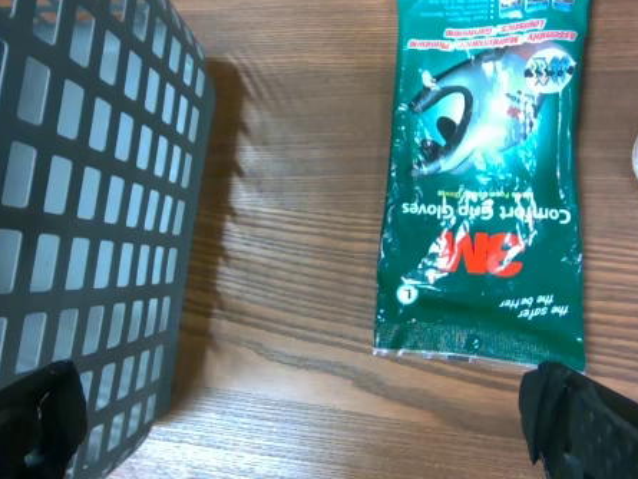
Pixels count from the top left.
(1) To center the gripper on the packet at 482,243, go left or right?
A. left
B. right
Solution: B
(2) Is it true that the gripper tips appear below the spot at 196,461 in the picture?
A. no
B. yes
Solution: A
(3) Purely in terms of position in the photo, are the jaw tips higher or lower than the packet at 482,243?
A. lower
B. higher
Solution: A
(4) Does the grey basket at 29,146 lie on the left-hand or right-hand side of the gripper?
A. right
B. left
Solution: B
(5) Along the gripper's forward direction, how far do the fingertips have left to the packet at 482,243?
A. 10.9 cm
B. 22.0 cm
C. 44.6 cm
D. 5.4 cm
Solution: B
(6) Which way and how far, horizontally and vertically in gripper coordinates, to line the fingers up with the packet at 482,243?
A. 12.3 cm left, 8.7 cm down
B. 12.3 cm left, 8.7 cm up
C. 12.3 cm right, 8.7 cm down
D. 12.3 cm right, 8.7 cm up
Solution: C
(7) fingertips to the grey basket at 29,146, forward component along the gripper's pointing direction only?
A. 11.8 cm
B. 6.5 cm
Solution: A
